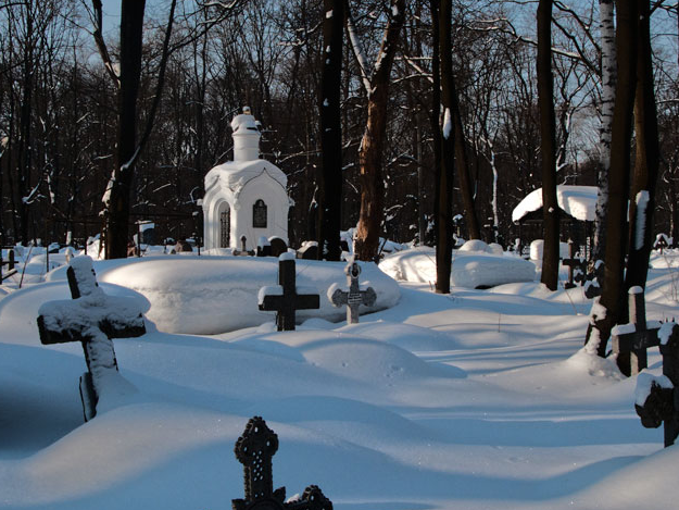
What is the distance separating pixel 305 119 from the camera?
3073 centimetres

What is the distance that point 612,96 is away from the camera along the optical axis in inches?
418

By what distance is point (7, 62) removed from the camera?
3039cm

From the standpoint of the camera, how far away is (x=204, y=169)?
135ft

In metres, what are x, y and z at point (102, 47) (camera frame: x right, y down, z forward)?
(-4.18, -3.66, 14.10)

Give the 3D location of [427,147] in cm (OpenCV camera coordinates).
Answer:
(390, -475, 3519)

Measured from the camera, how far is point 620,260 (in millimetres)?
7976

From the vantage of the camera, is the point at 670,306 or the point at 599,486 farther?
the point at 670,306

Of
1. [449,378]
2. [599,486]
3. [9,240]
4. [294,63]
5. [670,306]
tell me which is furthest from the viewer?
[9,240]

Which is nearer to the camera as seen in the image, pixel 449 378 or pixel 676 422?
pixel 676 422

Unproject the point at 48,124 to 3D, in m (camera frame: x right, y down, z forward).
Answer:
(-12.41, -5.55, 33.99)

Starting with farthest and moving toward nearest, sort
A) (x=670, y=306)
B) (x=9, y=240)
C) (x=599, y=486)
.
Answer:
1. (x=9, y=240)
2. (x=670, y=306)
3. (x=599, y=486)

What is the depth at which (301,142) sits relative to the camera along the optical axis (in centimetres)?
3352

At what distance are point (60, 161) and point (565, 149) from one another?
2601 cm

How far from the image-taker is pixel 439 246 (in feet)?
46.3

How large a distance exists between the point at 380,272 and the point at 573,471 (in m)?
7.88

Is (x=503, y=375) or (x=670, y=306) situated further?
(x=670, y=306)

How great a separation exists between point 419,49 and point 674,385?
2307 centimetres

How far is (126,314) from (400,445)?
187cm

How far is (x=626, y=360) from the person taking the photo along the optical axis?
25.0 ft

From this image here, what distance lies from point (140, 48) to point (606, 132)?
7.59 m

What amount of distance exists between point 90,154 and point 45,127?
27.0 feet

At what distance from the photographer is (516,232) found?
189ft
